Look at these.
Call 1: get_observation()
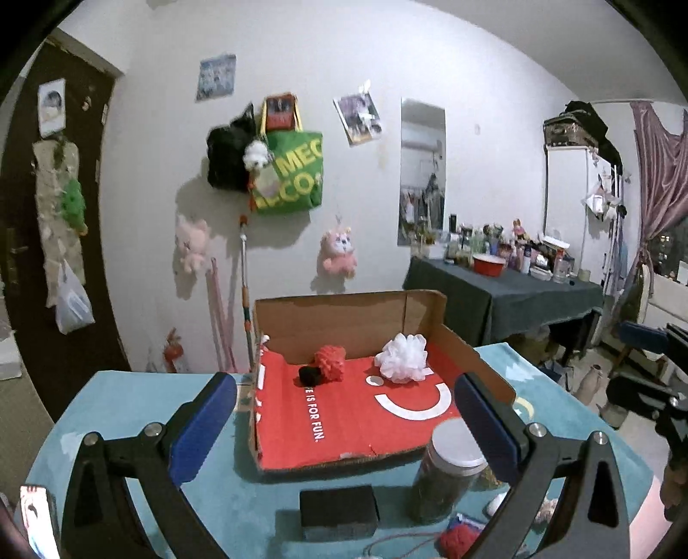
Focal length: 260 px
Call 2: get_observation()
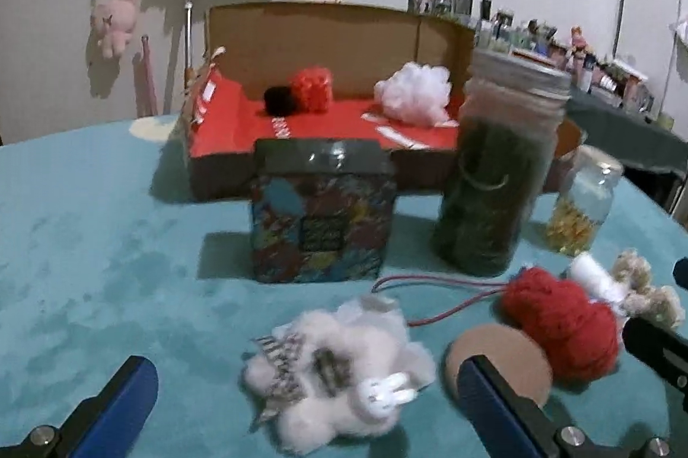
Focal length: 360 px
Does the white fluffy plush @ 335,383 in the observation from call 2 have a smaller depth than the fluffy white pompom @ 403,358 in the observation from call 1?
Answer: yes
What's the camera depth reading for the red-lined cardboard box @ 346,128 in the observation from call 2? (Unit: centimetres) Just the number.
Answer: 37.6
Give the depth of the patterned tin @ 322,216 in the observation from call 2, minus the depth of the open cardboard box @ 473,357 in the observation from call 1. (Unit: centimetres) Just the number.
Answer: -23.6
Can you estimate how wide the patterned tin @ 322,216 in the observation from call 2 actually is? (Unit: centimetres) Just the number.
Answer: 6.6
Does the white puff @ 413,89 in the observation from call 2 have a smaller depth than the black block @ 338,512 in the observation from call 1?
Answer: no
